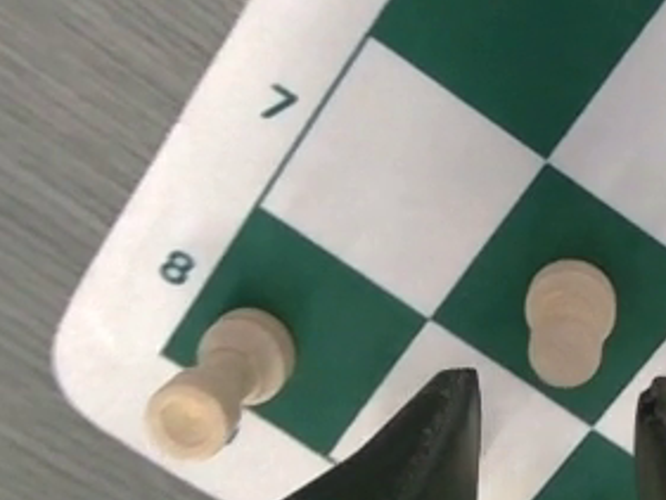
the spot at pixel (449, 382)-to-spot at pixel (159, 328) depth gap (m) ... 0.071
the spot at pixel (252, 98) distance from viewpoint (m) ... 0.187
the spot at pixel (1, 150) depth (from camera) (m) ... 0.203
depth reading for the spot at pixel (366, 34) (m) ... 0.178
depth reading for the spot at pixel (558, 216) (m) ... 0.178
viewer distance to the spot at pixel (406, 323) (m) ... 0.192
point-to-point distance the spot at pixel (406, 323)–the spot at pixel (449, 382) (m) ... 0.057
